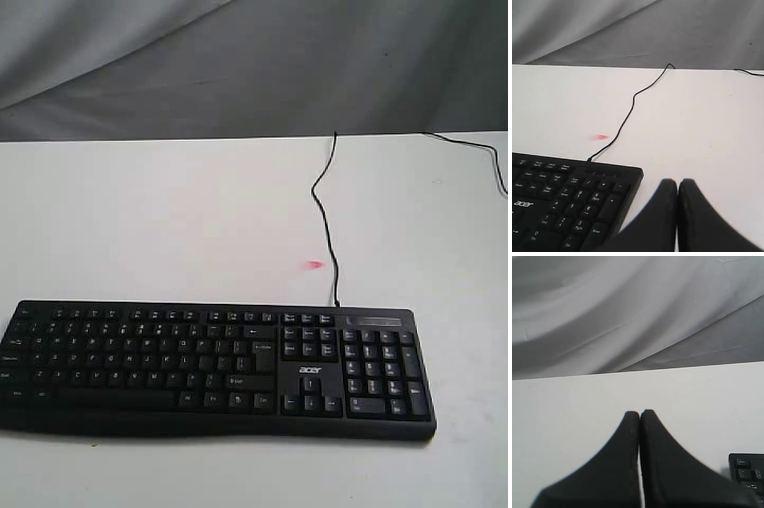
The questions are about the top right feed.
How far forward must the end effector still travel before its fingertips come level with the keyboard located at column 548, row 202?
7.1 inches
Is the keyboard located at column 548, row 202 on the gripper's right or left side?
Left
